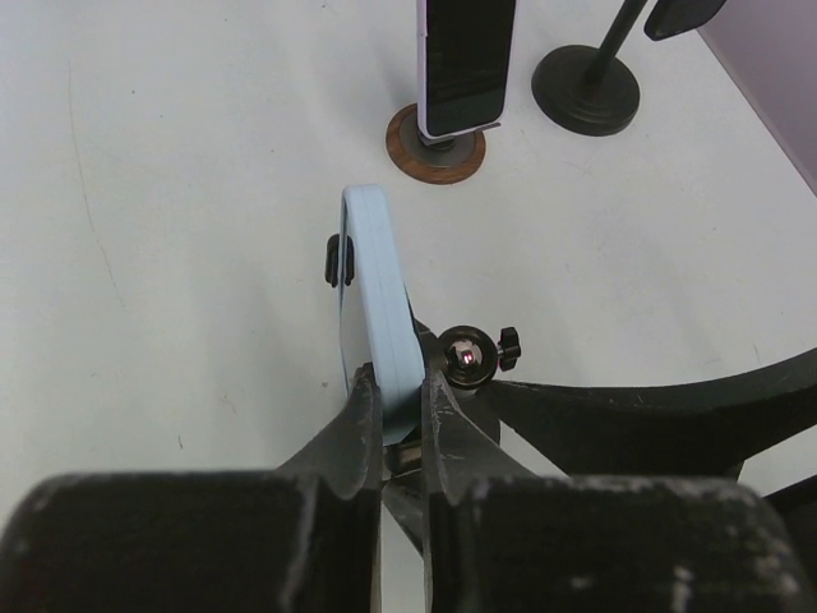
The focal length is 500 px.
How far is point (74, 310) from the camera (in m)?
0.365
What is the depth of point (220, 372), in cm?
36.2
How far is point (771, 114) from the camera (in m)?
0.588
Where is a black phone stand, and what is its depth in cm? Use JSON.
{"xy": [585, 88], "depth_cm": 49.8}
